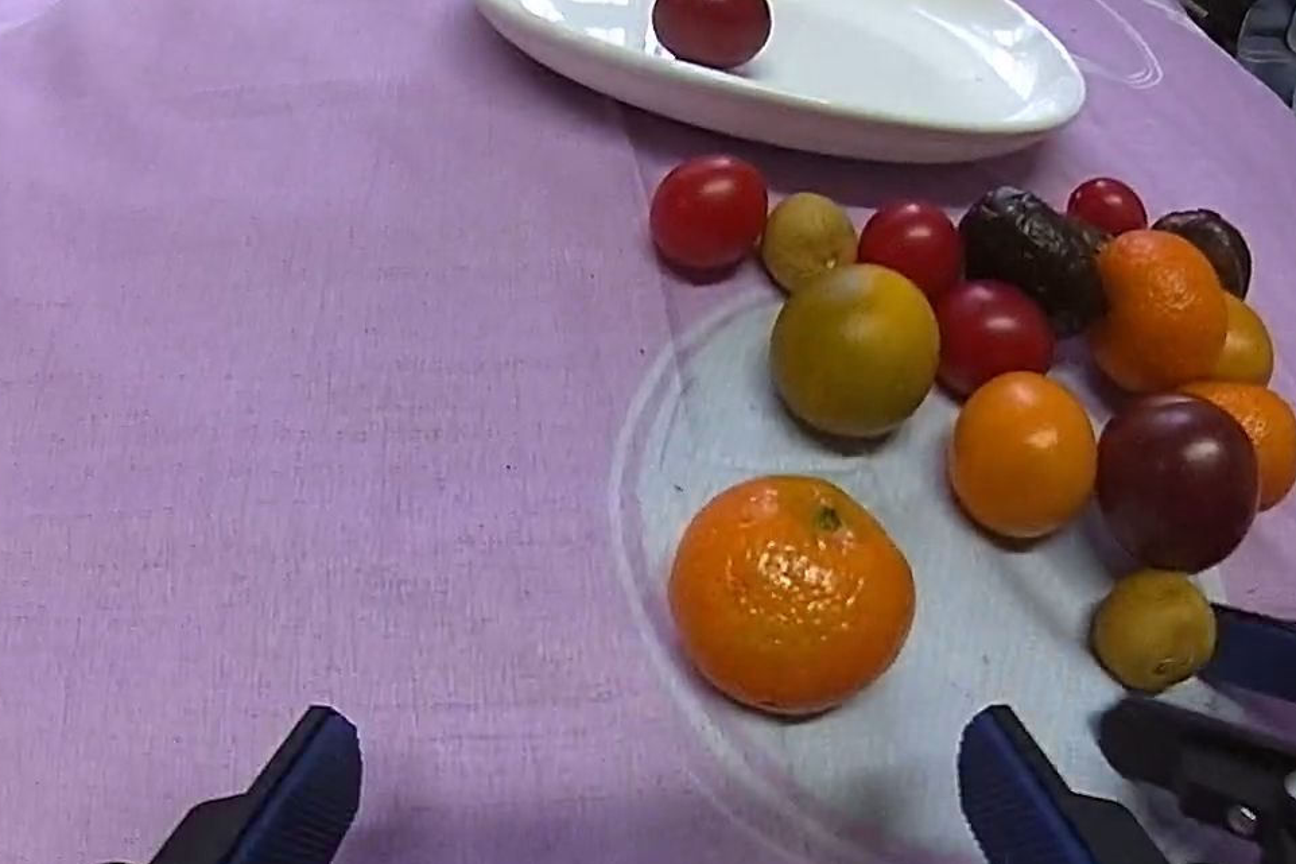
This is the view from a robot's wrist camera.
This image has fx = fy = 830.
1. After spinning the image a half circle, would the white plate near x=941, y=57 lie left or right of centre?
left
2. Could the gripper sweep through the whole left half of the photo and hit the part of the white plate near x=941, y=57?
no
